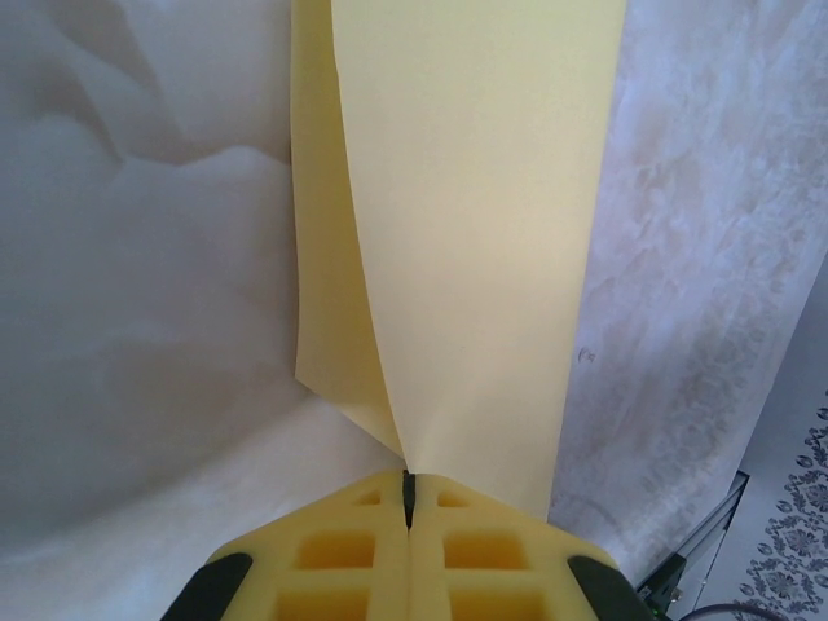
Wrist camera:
Q: How far sideways, vertically and forward or back is the sheet at column 479, row 194 from the tool tip? Use a full sentence.
A: Your fingertips get to the sheet at column 479, row 194 if you move the hand 0.015 meters right, 0.046 meters up and 0.046 meters forward.
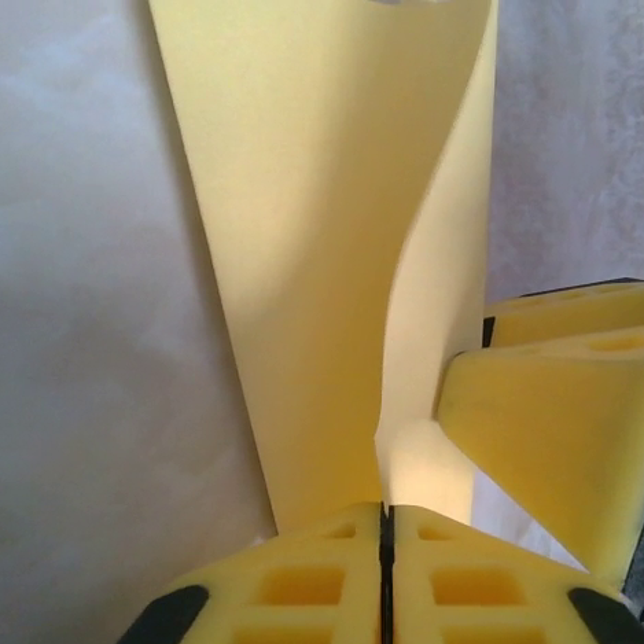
Q: How far sideways, vertically and forward or back is the paper plane at column 312, row 275 from the tool tip? Use a full sentence.
A: Your fingertips get to the paper plane at column 312, row 275 if you move the hand 0.013 meters left, 0.041 meters up and 0.016 meters forward.
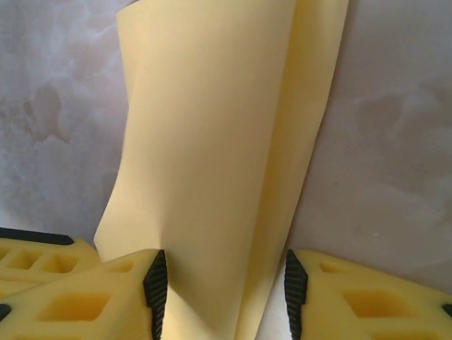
Q: How far sideways, vertically and forward or back is the paper plane at column 225, row 89 from the tool tip? Use a full sentence.
A: Your fingertips get to the paper plane at column 225, row 89 if you move the hand 0.000 meters left, 0.041 meters up and 0.019 meters forward.
